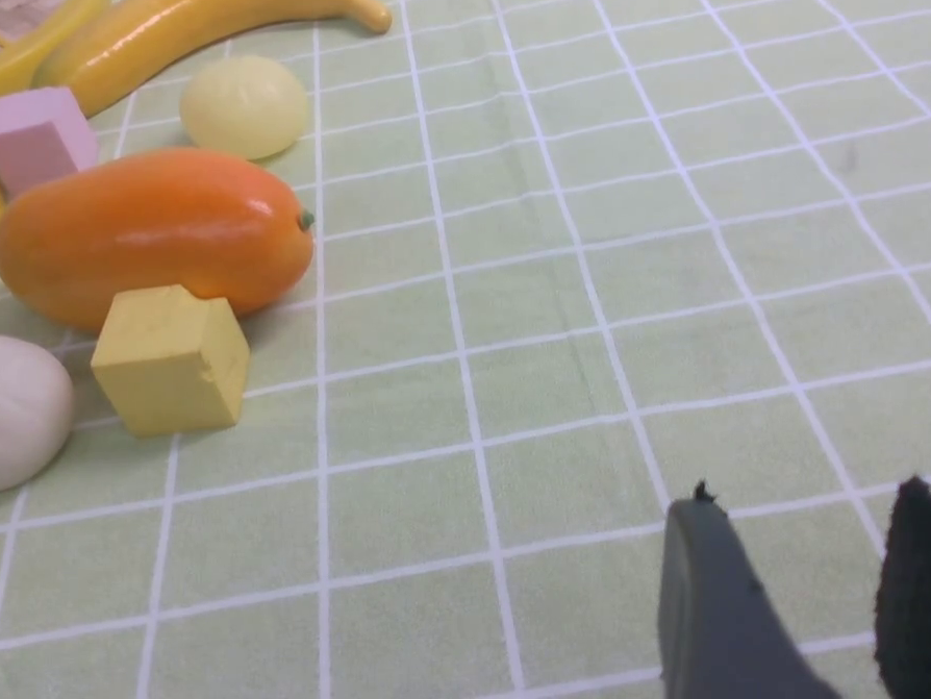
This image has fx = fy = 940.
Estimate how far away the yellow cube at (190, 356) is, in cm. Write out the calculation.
Actual size ≈ 5.2 cm
Endpoints: (92, 369), (248, 350)
Size in the image = √((248 − 92)² + (369 − 350)²) = 157 px
Depth = focal length × actual size / size in the image = 940 × 5.2 / 157 = 31.1 cm
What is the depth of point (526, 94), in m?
0.434
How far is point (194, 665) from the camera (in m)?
0.258
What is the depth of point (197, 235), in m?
0.324
